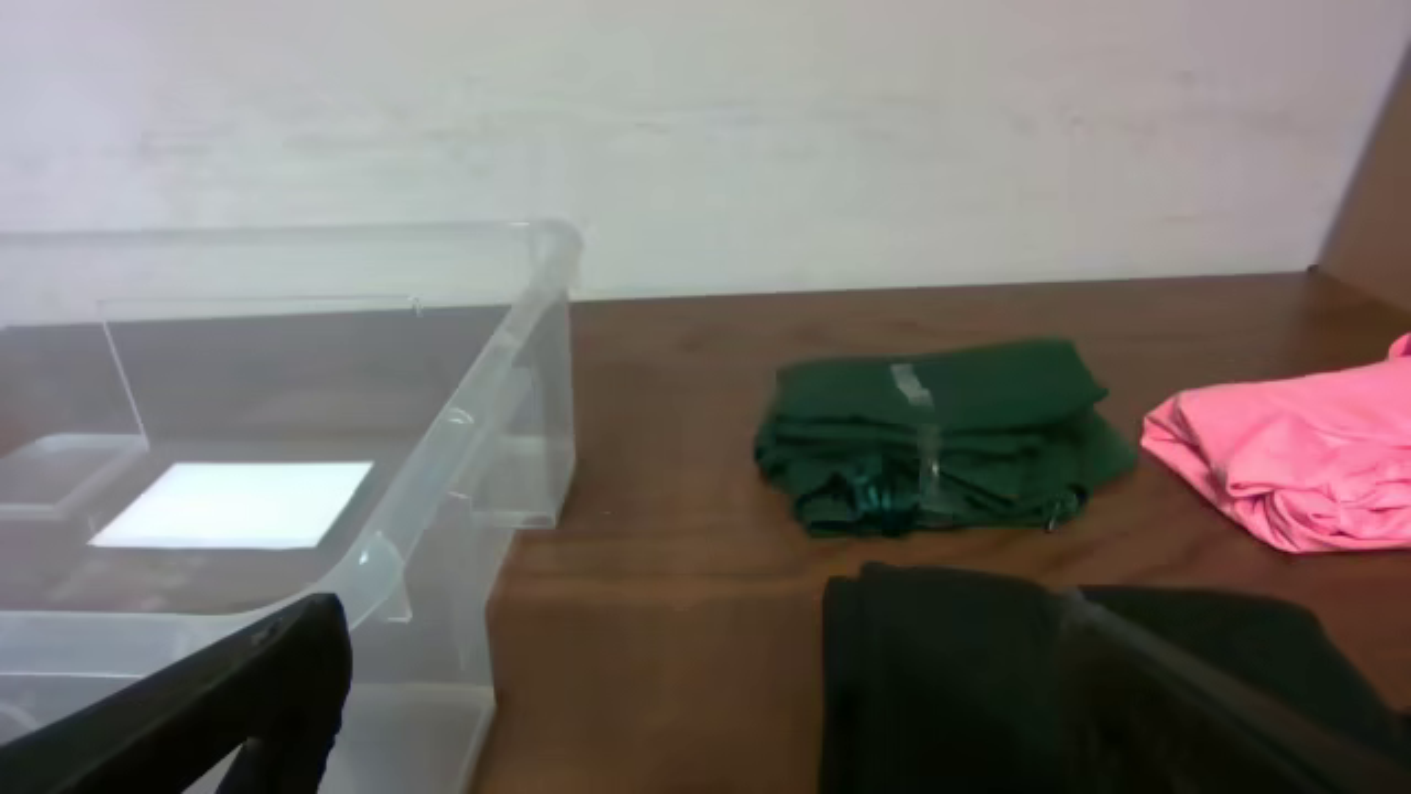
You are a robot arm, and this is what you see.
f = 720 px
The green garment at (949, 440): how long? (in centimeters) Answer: 19.7
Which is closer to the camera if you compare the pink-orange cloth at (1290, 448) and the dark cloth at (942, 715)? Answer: dark cloth
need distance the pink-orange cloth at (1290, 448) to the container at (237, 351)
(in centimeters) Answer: 56.3
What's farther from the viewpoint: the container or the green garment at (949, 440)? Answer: container
